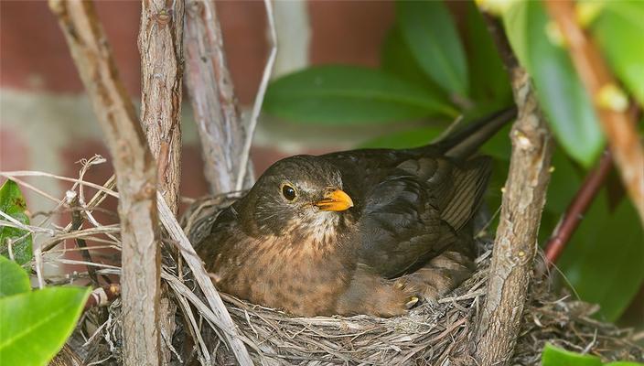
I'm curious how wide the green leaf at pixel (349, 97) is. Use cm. 3.8 cm
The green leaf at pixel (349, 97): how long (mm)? 125 mm
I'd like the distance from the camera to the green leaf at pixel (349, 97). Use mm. 826 mm
